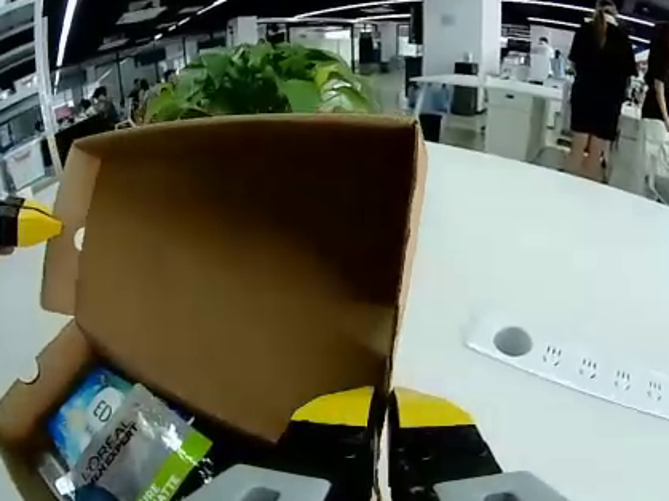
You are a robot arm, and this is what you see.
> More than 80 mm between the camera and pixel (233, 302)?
Yes
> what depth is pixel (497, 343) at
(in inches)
Roughly 11.9 in
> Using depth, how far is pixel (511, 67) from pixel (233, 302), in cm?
Roughly 525.2 cm
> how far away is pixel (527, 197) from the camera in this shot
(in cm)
Roughly 57.0 cm
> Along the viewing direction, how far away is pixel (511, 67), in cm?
Roughly 388.0 cm
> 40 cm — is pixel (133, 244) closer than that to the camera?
Yes
